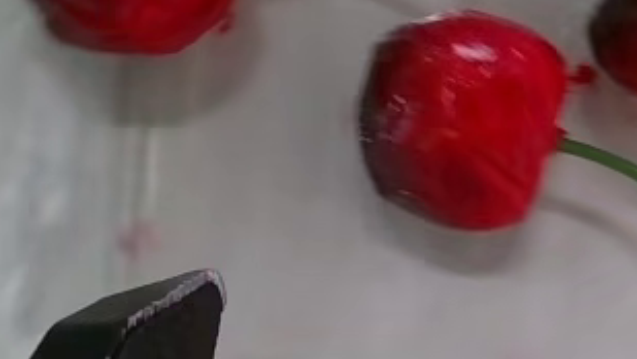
Is the cherry at (462,93) too wide to grasp if the fingers open to 5.9 cm? Write 1 for yes and 0 for no.
Answer: 0
answer left or right: which way must the cherry at (462,93) move to be horizontally centred in the image?
Answer: left
